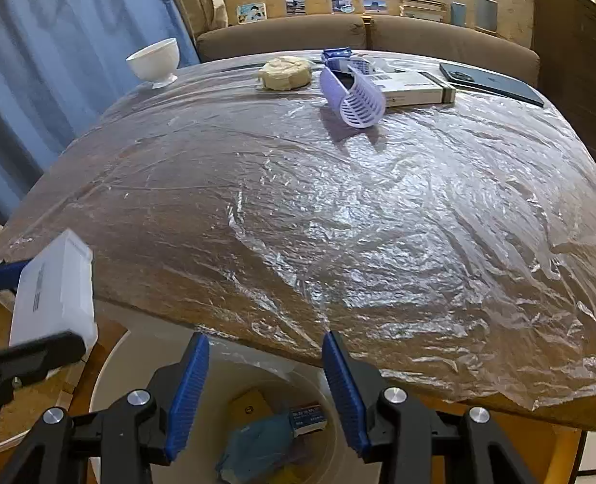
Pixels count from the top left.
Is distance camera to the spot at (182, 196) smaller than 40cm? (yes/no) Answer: Yes.
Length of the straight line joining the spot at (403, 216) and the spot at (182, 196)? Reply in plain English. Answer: Straight line: 16.3cm.
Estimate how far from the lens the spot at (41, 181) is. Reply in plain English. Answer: Around 30.6cm.
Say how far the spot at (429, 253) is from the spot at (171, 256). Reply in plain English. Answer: Roughly 16.1cm.
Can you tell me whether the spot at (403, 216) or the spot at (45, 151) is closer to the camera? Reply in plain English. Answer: The spot at (403, 216).
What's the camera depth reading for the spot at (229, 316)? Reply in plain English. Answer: 15.3cm, roughly.
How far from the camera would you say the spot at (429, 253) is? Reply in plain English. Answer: I'd say 15.8cm.
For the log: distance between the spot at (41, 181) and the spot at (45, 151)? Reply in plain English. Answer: That's roughly 71.0cm.
